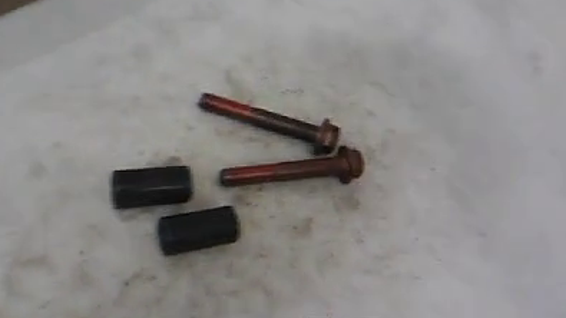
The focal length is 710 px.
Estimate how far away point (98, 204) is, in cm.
32.1
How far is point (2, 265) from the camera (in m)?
0.29
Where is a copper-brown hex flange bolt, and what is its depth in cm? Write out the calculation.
Pixel: (321, 136)
Edges: (207, 111), (337, 140)
Size in pixels = sqrt((337 - 207)**2 + (140 - 111)**2) = 133 px
True size ~ 6.8 cm
Distance from the camera = focal length * true size / size in pixels = 710 * 6.8 / 133 = 36.3 cm
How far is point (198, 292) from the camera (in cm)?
31.8
